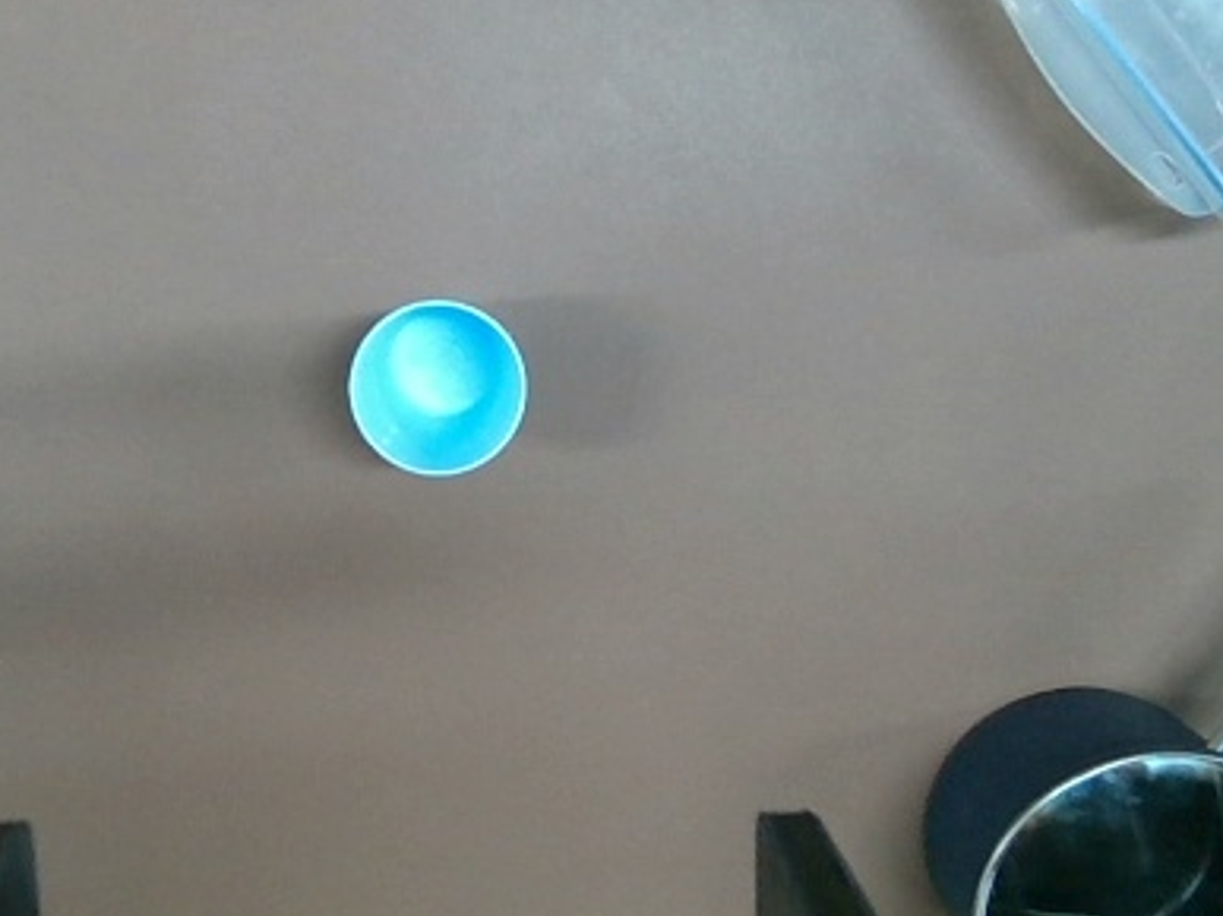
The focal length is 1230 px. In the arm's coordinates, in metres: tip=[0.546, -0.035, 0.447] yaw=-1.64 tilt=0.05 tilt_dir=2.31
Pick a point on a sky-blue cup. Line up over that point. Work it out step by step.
Sky-blue cup: pixel (434, 380)
Where the gripper would land: (484, 370)
Error right in the picture ≈ -0.026 m
Error up in the picture ≈ -0.006 m
Picture right, in the arm's axes = (cos(yaw), sin(yaw)) = (cos(-1.64), sin(-1.64)) = (-0.069, -0.998)
Picture up, in the arm's axes = (-sin(yaw), cos(yaw)) = (0.998, -0.069)
Move = error right * picture right + error up * picture up = -0.026 * (-0.069, -0.998) + (-0.006) * (0.998, -0.069) = (-0.004, 0.026) m
New position = tip + move = (0.546, -0.035) + (-0.004, 0.026) = (0.542, -0.009) m
Length of the move = sqrt((-0.004)^2 + 0.026^2) = 0.026 m
Lined up before moving (within 0.02 m)? 0.026 >= 0.02, so no
